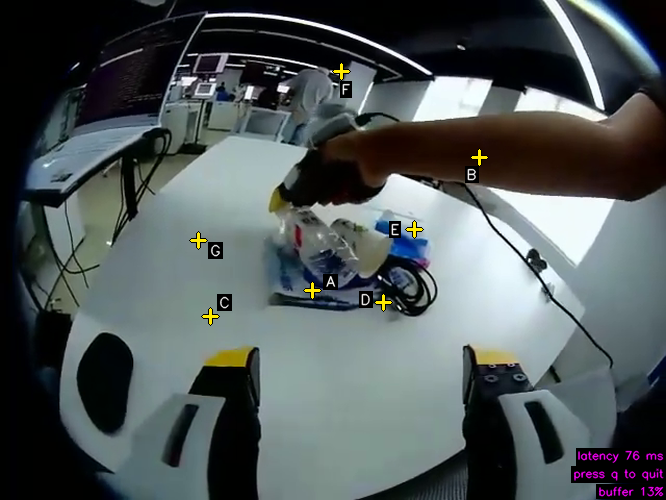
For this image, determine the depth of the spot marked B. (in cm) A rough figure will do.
18 cm

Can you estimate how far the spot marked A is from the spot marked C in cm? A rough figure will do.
13 cm

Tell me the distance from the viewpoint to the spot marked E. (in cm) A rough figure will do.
46 cm

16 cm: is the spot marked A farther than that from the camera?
yes

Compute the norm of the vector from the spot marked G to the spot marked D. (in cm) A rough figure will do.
29 cm

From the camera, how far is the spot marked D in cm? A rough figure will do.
31 cm

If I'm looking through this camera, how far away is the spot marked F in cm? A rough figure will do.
428 cm

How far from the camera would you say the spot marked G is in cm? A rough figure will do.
27 cm

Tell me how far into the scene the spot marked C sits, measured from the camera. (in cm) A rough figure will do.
19 cm

